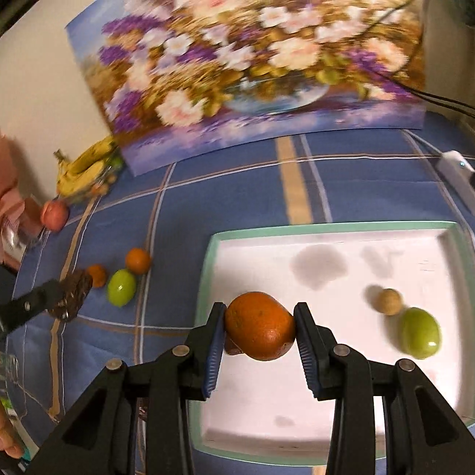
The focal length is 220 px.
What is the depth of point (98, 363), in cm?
22.5
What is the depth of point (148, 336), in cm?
23.4
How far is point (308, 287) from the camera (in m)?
0.22
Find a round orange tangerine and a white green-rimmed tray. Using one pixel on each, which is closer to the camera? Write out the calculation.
Round orange tangerine: at (259, 325), depth ≈ 9.8 cm
White green-rimmed tray: at (332, 225), depth ≈ 21.8 cm
Depths: 9.8 < 21.8
Closer: round orange tangerine
